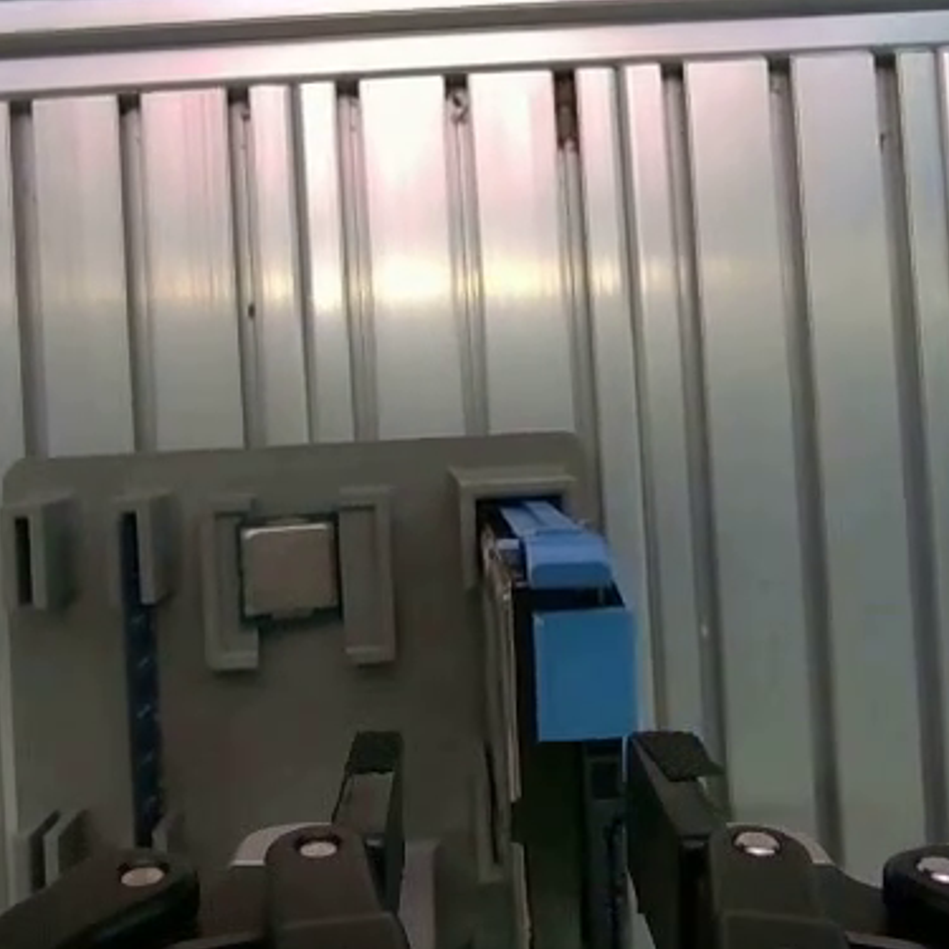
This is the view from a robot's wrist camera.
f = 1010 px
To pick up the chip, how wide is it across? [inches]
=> 1.2
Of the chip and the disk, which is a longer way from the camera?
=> chip
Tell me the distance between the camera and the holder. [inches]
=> 13.8
